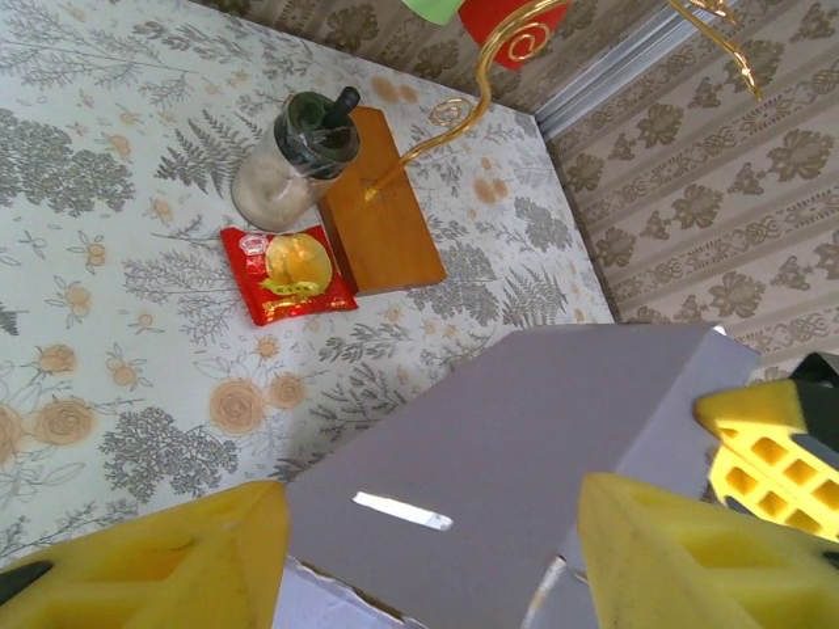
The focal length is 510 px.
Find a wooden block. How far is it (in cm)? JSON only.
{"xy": [386, 252], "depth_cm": 50.7}
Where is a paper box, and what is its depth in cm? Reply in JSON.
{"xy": [493, 451], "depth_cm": 23.0}
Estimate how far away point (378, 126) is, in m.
0.565
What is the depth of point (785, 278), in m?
0.664
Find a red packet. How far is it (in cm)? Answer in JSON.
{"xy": [286, 275], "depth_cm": 42.7}
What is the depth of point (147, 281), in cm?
36.7
